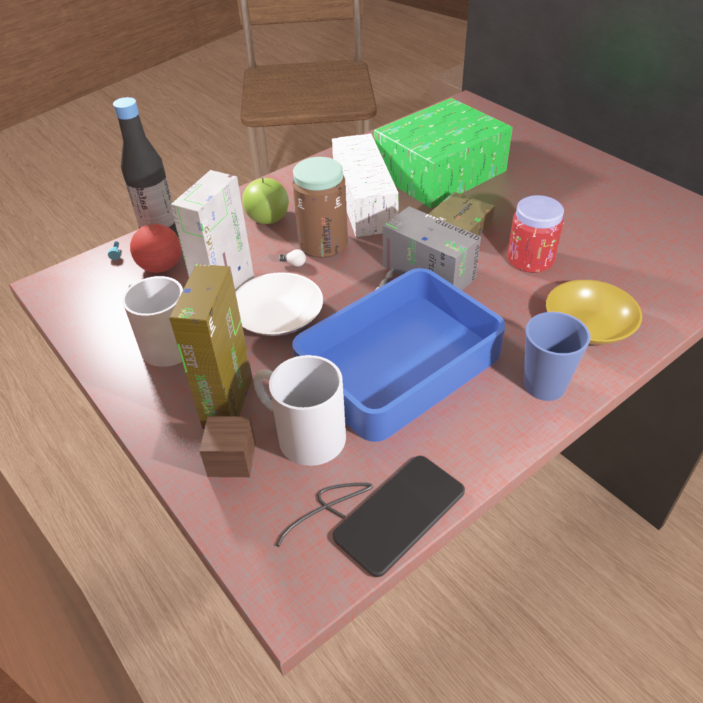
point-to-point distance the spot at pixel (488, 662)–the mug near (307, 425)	95.2 cm
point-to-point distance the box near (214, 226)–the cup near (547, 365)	44.7 cm
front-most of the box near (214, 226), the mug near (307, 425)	the mug
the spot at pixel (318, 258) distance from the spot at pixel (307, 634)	57.9 cm
